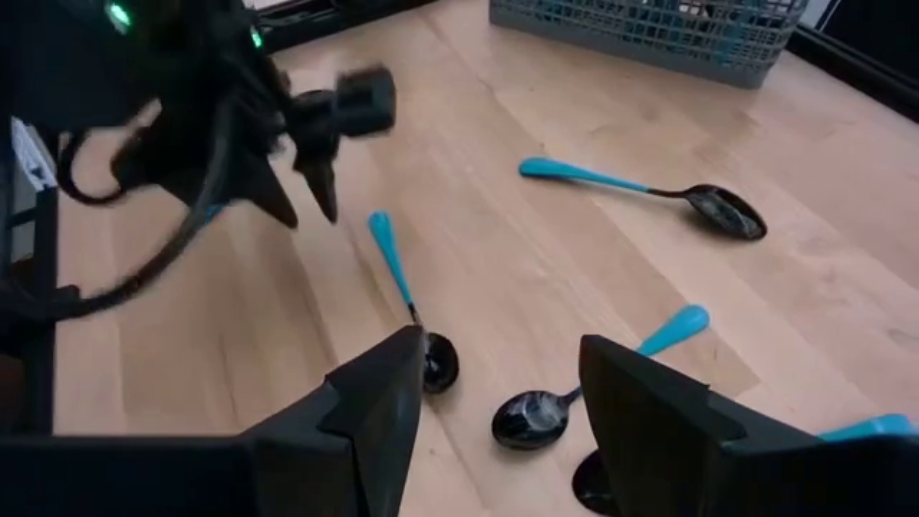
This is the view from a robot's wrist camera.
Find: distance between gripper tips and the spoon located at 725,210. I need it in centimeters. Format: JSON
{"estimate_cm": 31.7}

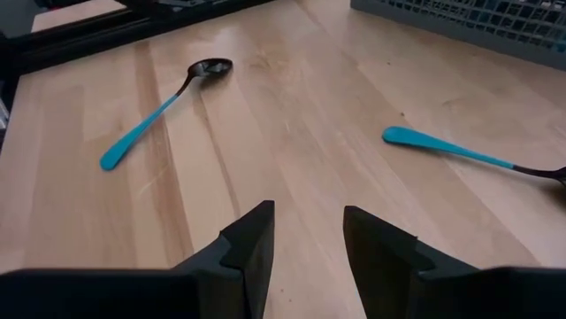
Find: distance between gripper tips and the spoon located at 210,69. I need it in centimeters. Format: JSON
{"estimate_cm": 29.4}

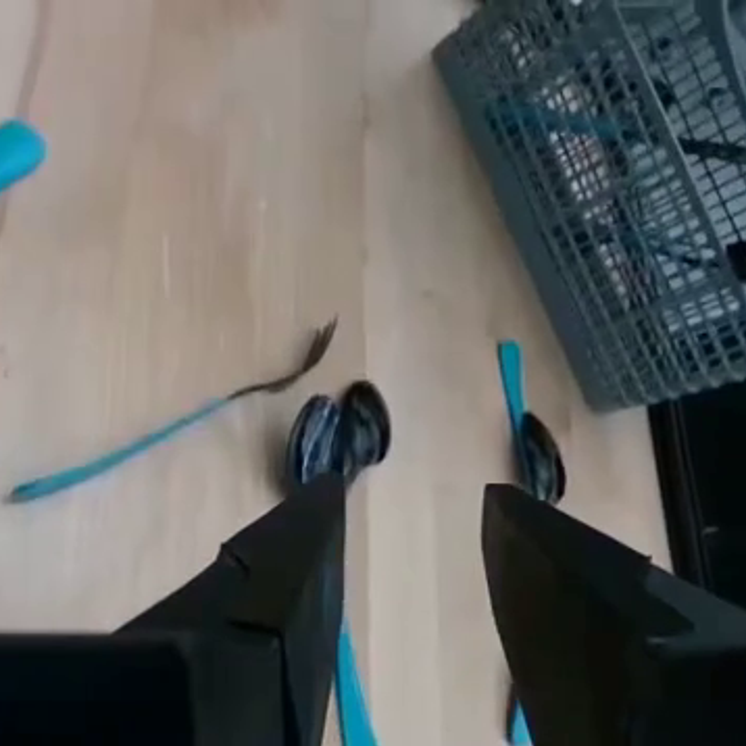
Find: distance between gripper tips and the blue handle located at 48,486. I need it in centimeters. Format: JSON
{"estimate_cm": 18.9}

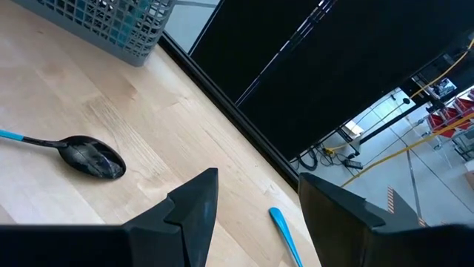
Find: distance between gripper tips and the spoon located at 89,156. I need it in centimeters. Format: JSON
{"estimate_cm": 20.4}

